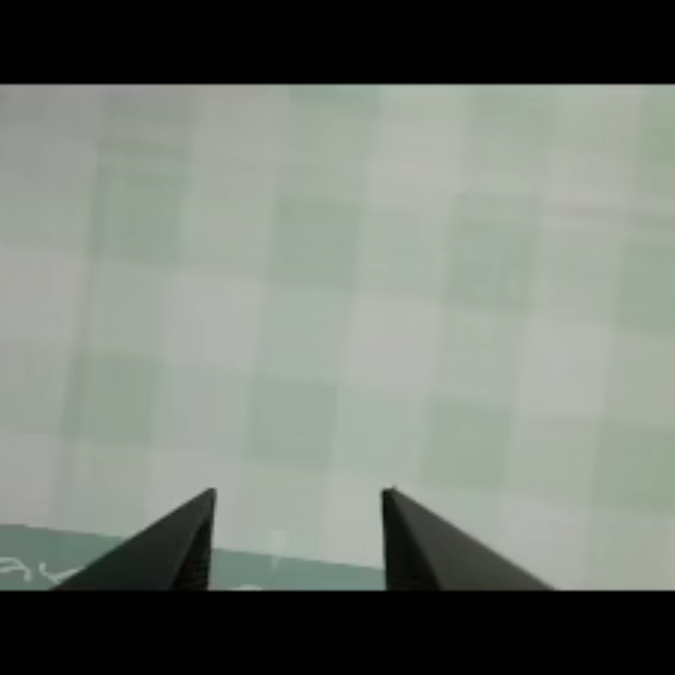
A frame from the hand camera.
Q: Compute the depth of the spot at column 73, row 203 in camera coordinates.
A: 30.4 cm.
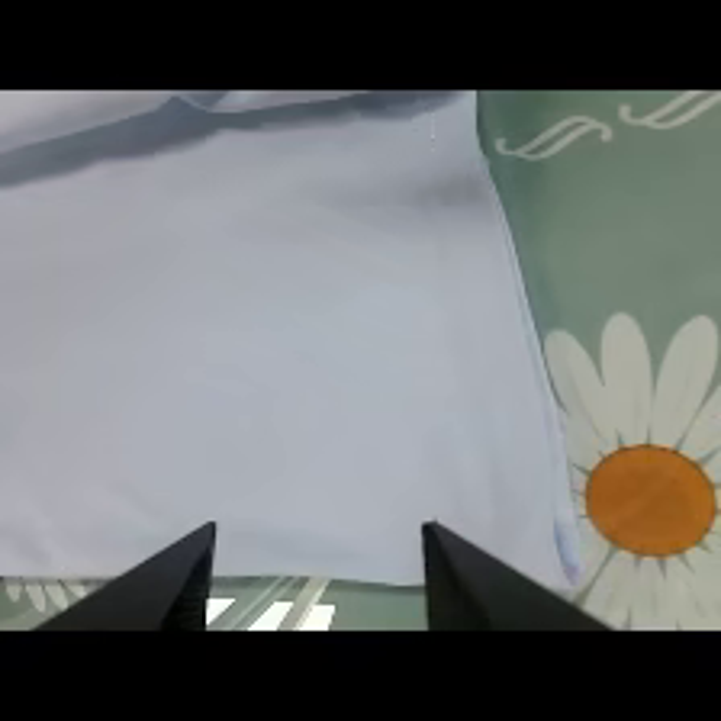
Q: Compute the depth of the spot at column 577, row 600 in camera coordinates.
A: 26.2 cm.
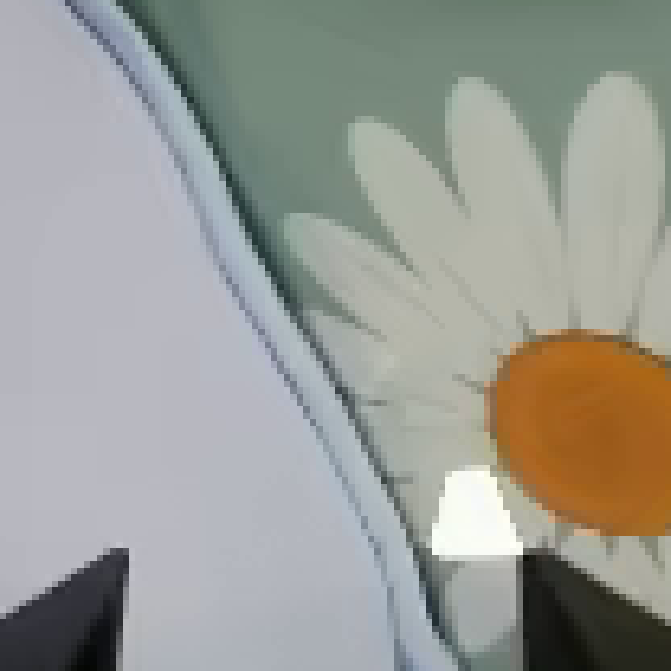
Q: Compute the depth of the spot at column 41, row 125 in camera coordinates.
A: 25.9 cm.
